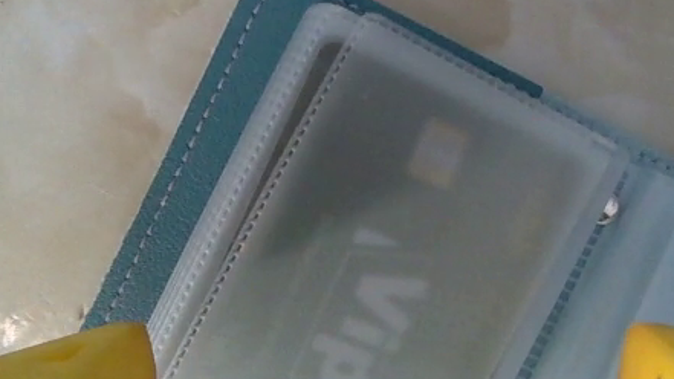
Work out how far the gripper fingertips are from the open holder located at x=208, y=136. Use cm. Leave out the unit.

4.9

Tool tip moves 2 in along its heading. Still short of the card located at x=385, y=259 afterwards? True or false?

False.

